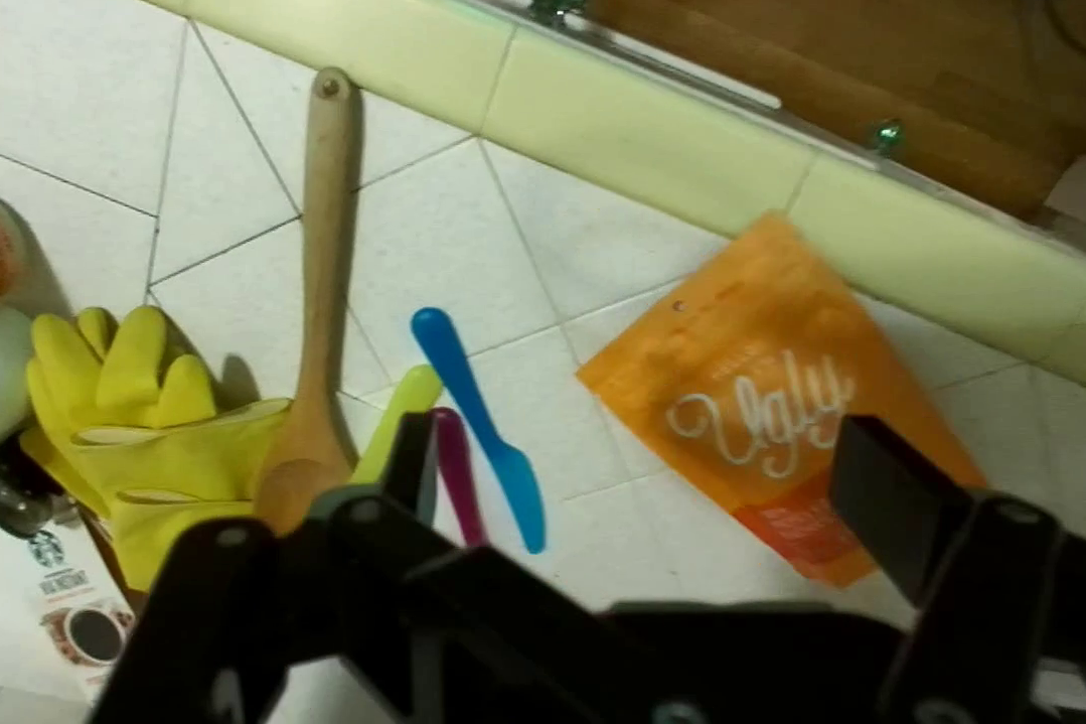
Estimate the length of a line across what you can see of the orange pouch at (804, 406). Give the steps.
Actual span ≈ 12.5 cm
Edges: (702, 492), (886, 338)
Apparent span = √((886 − 702)² + (492 − 338)²) = 240 px
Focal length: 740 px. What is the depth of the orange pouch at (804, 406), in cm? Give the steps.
Depth = focal length × actual span ÷ apparent span = 740 × 12.5 ÷ 240 = 38.5 cm
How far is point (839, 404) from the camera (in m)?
0.377
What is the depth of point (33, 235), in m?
0.427
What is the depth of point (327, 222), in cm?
38.5
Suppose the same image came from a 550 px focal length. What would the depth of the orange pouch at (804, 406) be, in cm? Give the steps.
Depth = focal length × actual span ÷ apparent span = 550 × 12.5 ÷ 240 = 28.6 cm
